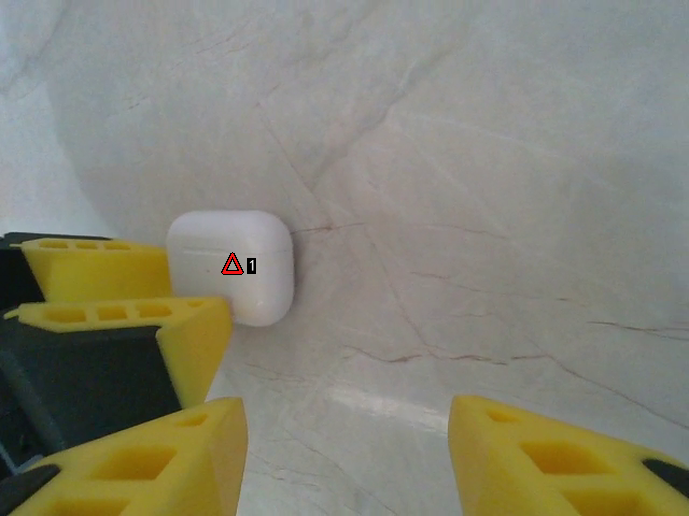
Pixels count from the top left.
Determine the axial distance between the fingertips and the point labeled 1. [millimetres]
74 mm.

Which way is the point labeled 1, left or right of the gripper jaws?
Left.

